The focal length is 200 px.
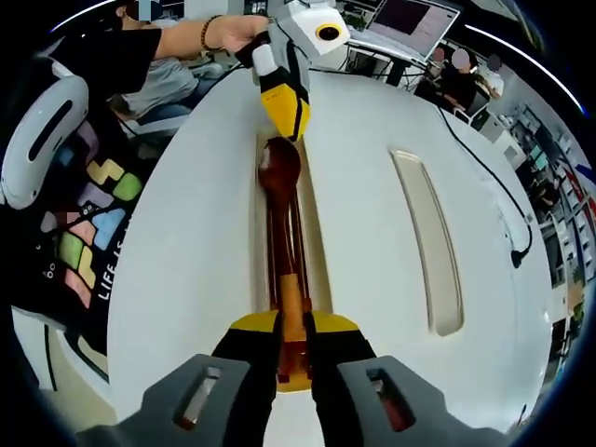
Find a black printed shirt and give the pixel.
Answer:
(88, 233)

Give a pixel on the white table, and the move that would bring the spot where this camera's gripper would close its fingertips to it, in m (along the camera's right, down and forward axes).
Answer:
(363, 186), offset (0.061, -0.093, 0.072)

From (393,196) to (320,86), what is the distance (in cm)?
28.0

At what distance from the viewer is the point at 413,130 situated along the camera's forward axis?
0.960 feet

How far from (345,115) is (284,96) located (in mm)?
166

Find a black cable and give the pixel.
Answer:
[504,187]

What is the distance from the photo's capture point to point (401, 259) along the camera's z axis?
164 mm

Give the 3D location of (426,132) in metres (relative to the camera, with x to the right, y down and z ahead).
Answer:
(0.267, -0.182, 0.305)

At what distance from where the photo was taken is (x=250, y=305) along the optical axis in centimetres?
13.2

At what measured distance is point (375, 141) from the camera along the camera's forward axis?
24.8 cm

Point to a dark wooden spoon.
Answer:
(280,166)

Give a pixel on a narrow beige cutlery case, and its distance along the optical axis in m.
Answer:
(319, 251), 0.158 m

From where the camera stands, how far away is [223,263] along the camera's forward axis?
145 millimetres

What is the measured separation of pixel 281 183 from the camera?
160mm

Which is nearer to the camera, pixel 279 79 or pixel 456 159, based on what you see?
pixel 279 79

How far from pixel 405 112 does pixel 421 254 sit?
0.338 meters

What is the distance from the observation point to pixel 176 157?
0.632 ft

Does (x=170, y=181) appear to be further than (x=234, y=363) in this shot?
Yes

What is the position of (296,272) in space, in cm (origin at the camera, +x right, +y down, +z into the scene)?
(0.1, 3.6, 13.8)

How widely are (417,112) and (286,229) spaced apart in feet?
1.492

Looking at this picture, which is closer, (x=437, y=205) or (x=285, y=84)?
(x=285, y=84)

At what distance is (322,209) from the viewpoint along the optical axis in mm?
179
